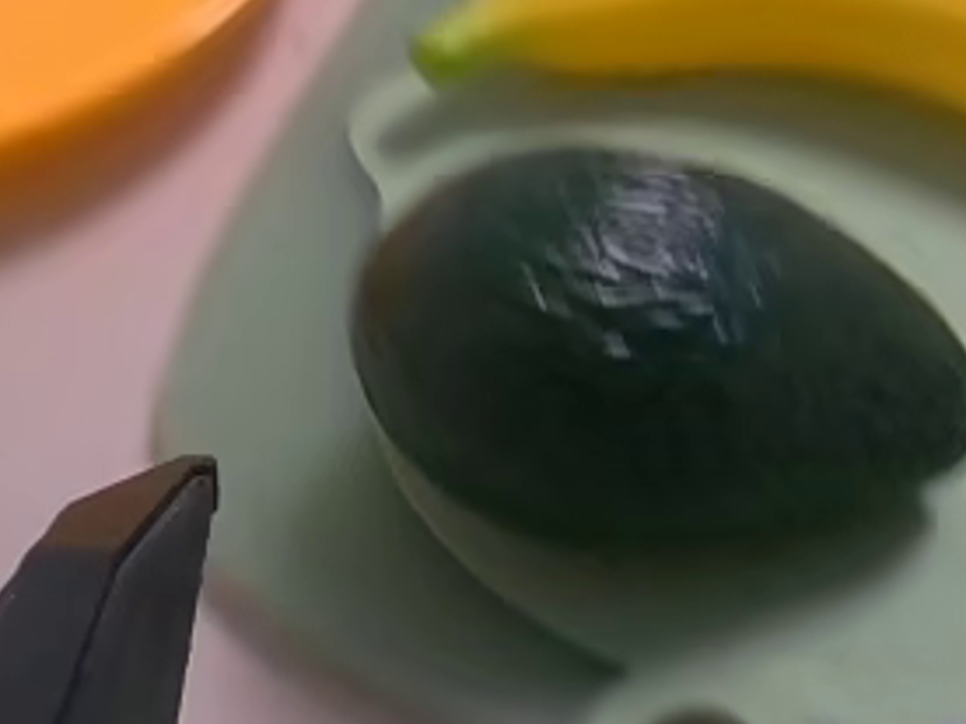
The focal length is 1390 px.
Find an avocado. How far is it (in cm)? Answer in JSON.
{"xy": [624, 351], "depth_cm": 17.3}
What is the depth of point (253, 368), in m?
0.243
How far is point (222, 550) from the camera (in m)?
0.222
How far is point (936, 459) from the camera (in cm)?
19.3
